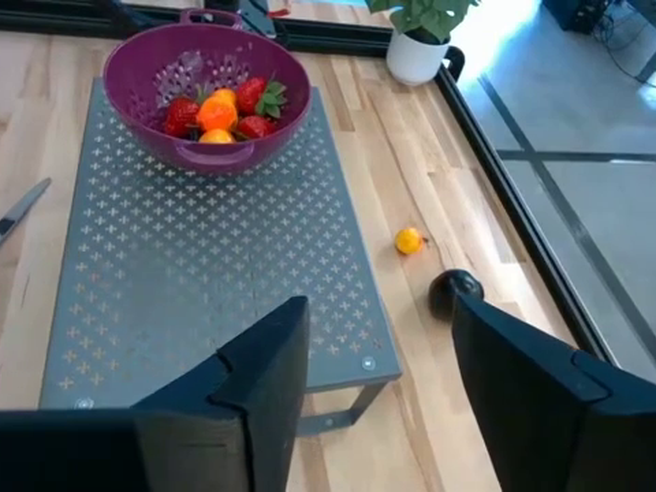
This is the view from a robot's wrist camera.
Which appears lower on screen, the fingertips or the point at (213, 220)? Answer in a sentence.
In the frame, the fingertips appear lower than the point at (213, 220).
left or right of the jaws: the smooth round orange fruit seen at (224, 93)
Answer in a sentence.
I'd say left.
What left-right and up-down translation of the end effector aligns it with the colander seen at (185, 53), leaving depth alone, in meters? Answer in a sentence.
Shift 0.150 m to the left and 0.074 m up.
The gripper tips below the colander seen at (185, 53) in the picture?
Yes.
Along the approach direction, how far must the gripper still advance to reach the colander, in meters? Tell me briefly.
About 0.314 m.
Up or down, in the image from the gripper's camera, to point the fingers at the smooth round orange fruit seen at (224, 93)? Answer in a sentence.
Nudge it up.
